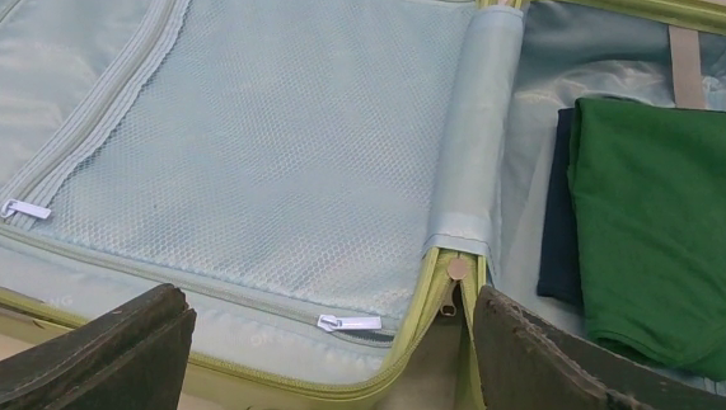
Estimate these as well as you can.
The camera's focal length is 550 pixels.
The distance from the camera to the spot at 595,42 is 525 mm.
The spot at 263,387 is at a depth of 272 mm.
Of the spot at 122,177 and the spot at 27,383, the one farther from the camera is the spot at 122,177.
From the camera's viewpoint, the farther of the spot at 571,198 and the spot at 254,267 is the spot at 571,198.
